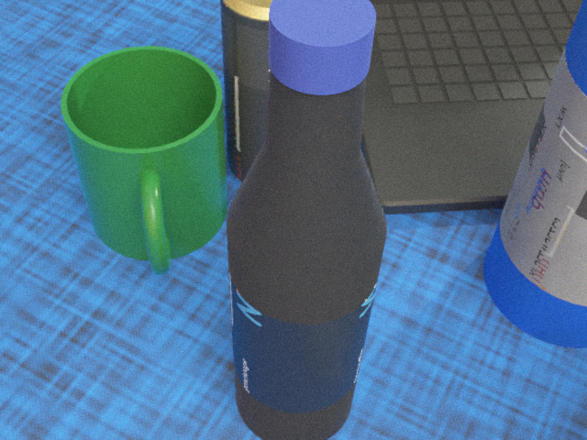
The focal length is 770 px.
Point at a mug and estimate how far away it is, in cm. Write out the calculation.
Location: (148, 116)
Edges: (127, 48), (182, 255)
Size in pixels = √((182 − 127)² + (255 − 48)²) = 214 px
Actual size ≈ 12.0 cm
Depth = focal length × actual size ÷ size in pixels = 770 × 12.0 ÷ 214 = 43.2 cm
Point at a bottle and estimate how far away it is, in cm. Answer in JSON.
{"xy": [306, 228], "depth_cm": 25.6}
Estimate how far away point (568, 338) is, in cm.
41.0
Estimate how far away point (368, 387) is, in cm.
39.7
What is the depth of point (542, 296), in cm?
39.4
